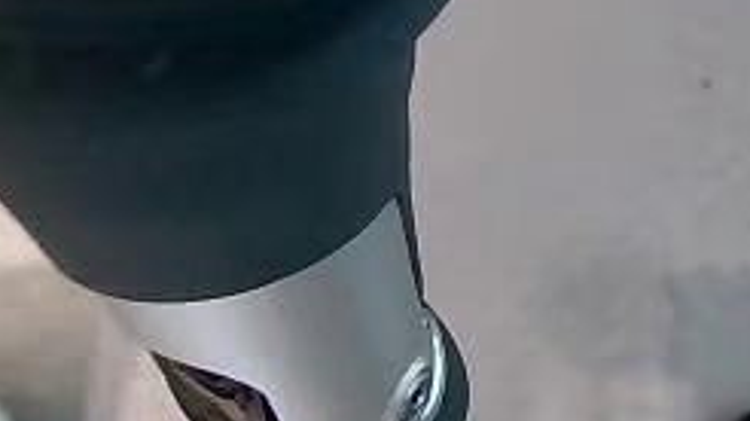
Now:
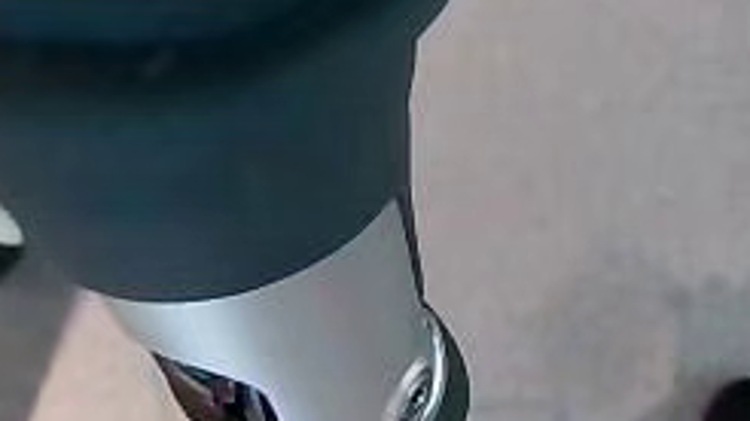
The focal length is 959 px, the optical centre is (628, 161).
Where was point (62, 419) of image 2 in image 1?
out of view
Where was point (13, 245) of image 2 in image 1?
out of view
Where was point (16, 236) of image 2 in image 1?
out of view
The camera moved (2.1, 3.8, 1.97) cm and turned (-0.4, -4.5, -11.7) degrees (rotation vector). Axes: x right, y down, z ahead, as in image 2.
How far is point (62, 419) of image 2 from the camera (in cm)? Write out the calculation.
Match in image 1: out of view, so can't triangulate
Estimated depth: about 60.1 cm
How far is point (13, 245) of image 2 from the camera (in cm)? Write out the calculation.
Match in image 1: out of view, so can't triangulate
Estimated depth: about 59.8 cm
